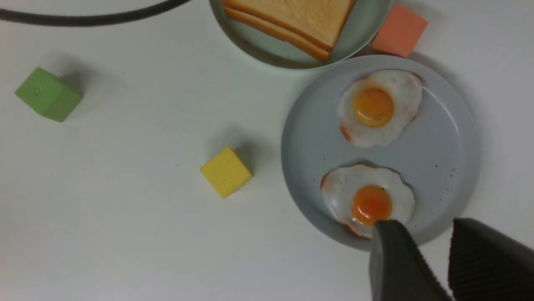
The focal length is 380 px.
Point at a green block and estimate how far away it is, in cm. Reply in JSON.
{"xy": [51, 97], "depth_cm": 35.5}
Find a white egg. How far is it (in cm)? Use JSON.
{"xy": [368, 197], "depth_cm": 36.4}
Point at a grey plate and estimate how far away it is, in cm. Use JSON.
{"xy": [432, 156], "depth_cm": 37.6}
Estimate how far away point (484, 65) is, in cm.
38.9
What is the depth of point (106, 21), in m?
0.40
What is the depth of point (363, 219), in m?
0.36
